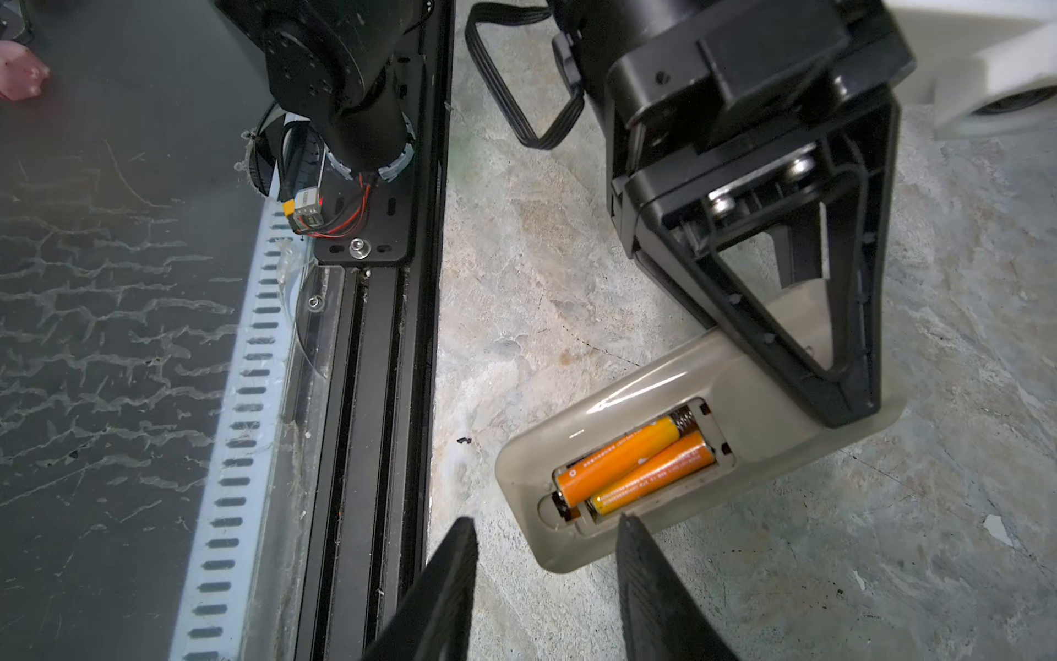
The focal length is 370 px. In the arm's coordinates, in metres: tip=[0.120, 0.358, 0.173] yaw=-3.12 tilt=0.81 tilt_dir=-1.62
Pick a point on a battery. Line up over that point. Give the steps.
Battery: at (684, 458)
Going straight down, the gripper lands at: (531, 517)
Offset right in the picture ~ 0.047 m
Offset up in the picture ~ 0.018 m
Picture right, in the arm's axes = (cos(yaw), sin(yaw)) = (cos(-3.12), sin(-3.12)) = (-1.000, -0.022)
Picture up, in the arm's axes = (-sin(yaw), cos(yaw)) = (0.022, -1.000)
Move = offset right * picture right + offset up * picture up = 0.047 * (-1.000, -0.022) + 0.018 * (0.022, -1.000) = (-0.047, -0.019) m
New position = tip + move = (0.120, 0.358) + (-0.047, -0.019) = (0.073, 0.339) m
Distance to move = sqrt((-0.047)**2 + (-0.019)**2) = 0.051 m
Lined up already (within 0.02 m)? 0.051 >= 0.02, so no
